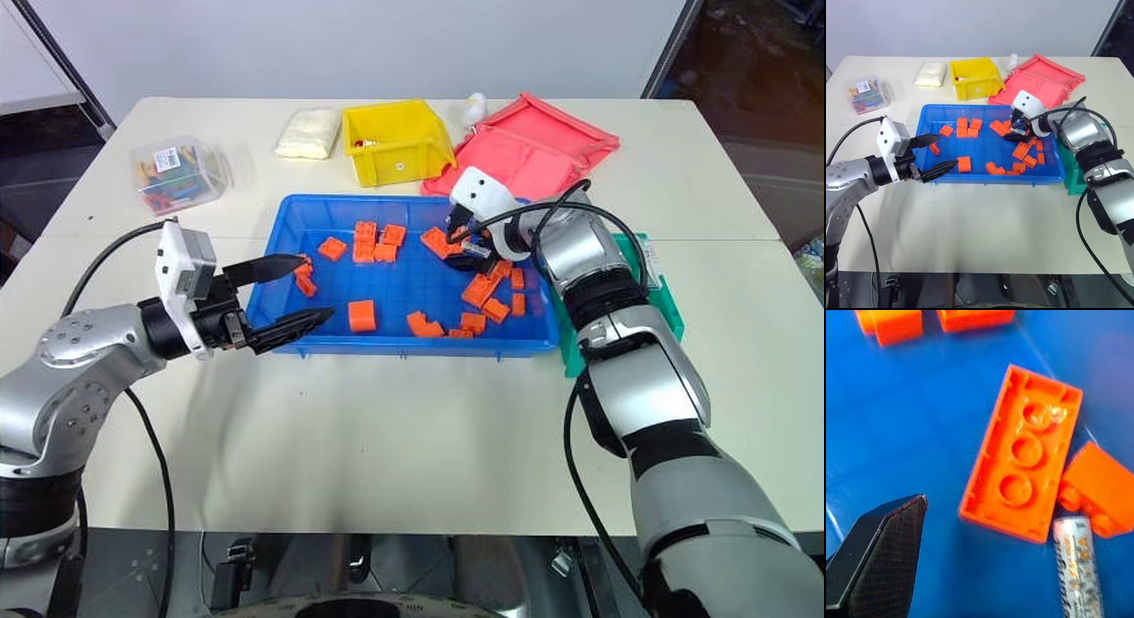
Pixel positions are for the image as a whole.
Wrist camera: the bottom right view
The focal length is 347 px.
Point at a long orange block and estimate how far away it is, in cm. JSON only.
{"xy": [1019, 454], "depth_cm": 12.5}
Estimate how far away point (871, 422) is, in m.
0.130
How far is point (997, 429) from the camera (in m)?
0.127
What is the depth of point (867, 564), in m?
0.065
